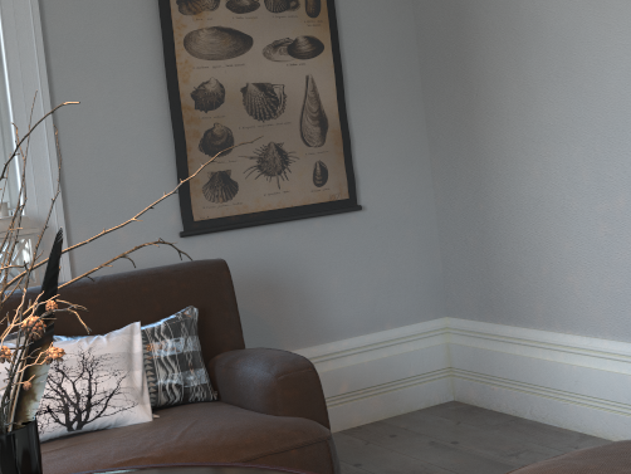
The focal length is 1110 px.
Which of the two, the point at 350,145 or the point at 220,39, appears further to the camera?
the point at 350,145

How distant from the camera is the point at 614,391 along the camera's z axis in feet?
12.8

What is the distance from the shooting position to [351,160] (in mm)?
4596

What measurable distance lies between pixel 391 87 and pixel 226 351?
1553 mm

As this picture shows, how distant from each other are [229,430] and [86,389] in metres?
0.43

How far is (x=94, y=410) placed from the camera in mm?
3179

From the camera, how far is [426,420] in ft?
15.0

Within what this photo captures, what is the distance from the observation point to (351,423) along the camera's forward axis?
15.1 ft

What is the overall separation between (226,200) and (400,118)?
0.88m

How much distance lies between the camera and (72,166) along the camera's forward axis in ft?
13.5

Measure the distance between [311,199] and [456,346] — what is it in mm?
909

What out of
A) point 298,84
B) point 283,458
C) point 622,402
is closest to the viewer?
point 283,458

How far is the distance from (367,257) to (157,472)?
226cm

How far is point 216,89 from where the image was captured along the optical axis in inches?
170

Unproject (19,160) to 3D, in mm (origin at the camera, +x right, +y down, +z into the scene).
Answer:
(-1040, -274, 4015)

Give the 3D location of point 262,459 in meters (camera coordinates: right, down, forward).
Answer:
(-0.14, 0.59, 3.02)

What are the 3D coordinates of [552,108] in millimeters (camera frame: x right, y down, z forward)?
(872, -471, 4036)

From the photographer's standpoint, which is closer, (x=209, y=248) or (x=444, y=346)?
(x=209, y=248)

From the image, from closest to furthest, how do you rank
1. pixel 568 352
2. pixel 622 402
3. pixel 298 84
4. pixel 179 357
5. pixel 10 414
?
1. pixel 10 414
2. pixel 179 357
3. pixel 622 402
4. pixel 568 352
5. pixel 298 84

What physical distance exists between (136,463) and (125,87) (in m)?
1.72

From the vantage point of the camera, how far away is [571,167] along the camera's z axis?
3.99 m

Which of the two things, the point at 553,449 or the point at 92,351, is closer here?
the point at 92,351

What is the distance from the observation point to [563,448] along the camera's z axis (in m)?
3.94
